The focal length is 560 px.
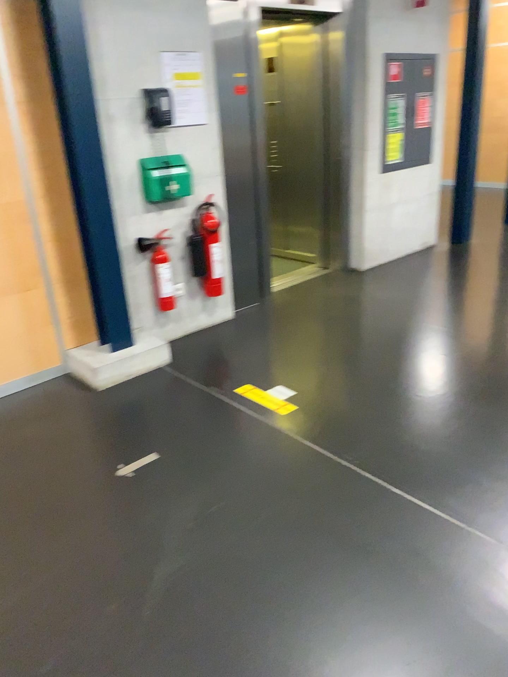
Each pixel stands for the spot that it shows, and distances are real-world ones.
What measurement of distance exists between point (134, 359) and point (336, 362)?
1.22 meters

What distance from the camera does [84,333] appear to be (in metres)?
3.44

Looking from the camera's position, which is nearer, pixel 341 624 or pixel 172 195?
pixel 341 624

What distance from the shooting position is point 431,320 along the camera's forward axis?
3912 millimetres

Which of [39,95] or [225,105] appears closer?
[39,95]

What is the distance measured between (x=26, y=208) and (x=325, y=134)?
112 inches

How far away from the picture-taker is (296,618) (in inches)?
67.8

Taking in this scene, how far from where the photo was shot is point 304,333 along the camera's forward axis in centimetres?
386

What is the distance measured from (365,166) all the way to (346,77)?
75 centimetres

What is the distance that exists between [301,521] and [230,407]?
0.94m

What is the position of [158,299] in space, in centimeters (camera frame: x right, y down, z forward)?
(-64, -22, 381)

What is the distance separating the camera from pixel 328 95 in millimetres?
4891

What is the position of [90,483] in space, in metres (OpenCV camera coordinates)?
(-0.70, 0.66, 2.43)

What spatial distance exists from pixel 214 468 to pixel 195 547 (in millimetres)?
482

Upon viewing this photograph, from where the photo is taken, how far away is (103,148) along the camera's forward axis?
128 inches

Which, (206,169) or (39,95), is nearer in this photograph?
(39,95)

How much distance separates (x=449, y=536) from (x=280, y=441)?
0.88 metres

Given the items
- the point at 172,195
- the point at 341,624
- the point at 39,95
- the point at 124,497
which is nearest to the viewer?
the point at 341,624

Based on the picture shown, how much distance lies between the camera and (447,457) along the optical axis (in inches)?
96.0

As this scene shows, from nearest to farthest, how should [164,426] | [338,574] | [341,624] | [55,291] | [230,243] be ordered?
[341,624], [338,574], [164,426], [55,291], [230,243]

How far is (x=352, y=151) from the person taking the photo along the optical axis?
15.8ft

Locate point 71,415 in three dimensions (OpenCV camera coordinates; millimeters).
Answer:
(-970, 450, 3002)

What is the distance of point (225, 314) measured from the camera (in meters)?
4.23
